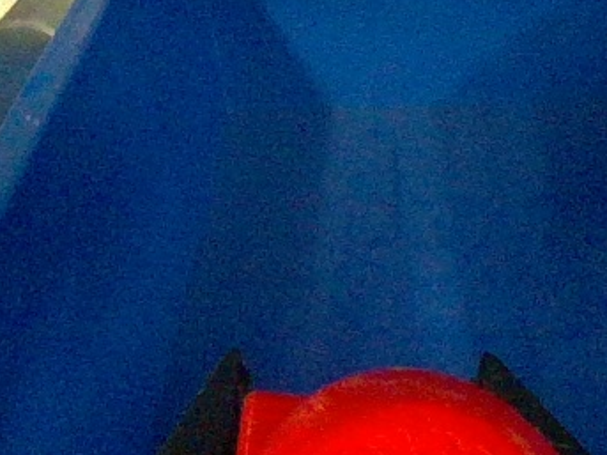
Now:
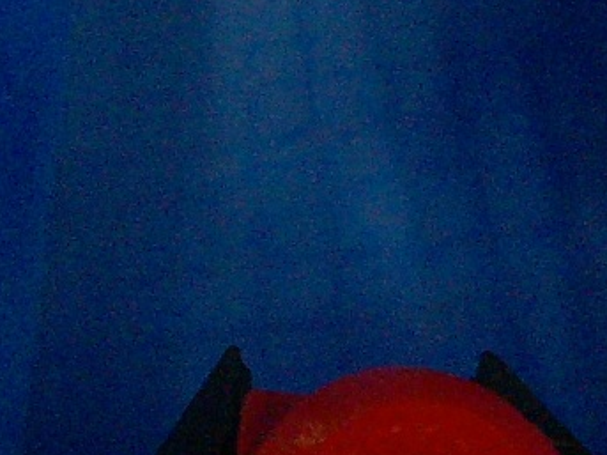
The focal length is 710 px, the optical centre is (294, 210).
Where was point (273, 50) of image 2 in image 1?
[371, 176]
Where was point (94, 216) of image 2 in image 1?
[219, 282]
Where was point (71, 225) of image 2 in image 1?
[200, 286]
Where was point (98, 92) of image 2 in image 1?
[232, 191]
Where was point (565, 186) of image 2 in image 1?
[594, 307]
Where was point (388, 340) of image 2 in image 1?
hidden
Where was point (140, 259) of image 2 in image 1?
[251, 317]
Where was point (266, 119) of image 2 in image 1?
[360, 227]
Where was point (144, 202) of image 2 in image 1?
[258, 276]
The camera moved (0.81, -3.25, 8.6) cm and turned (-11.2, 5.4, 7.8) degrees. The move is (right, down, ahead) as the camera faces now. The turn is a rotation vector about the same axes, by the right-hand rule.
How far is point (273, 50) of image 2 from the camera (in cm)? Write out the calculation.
Match in image 1: (371, 176)
Lens distortion: small
Corrected for the turn = (371, 176) rotated by (11.2, -5.4, -7.8) degrees = (290, 29)
Disparity in y = 29 - 50 = -21 px
Pixels from centre = 29 - 210 = -181 px
Depth = (focal length * move down - pixels from centre * move ahead) / disparity = (710 * (-3.25) - (-181) * 8.6) / (-21) = (-2307.5 - (-1556.6)) / (-21) = -750.9 / (-21) = 35.8 cm
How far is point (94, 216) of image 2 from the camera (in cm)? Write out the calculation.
Match in image 1: (219, 282)
Lens distortion: small
Corrected for the turn = (219, 282) rotated by (11.2, -5.4, -7.8) degrees = (152, 157)
Disparity in y = 157 - 216 = -59 px
Pixels from centre = 157 - 210 = -53 px
Depth = (focal length * move down - pixels from centre * move ahead) / disparity = (710 * (-3.25) - (-53) * 8.6) / (-59) = (-2307.5 - (-455.8)) / (-59) = -1851.7 / (-59) = 31.4 cm
